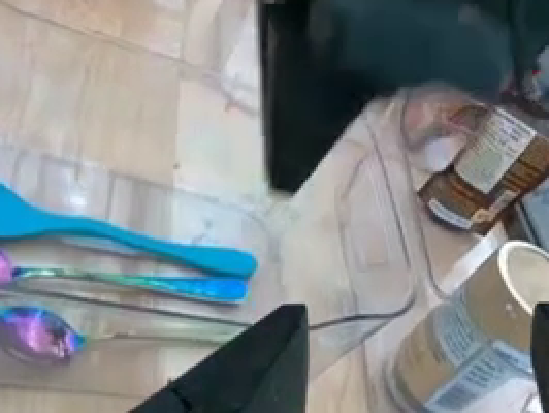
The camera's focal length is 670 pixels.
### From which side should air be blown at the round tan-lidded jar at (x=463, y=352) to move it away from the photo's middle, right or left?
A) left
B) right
A)

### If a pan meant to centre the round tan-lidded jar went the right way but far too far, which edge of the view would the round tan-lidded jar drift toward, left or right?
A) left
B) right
A)

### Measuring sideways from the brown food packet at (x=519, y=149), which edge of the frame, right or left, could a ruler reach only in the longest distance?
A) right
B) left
B)

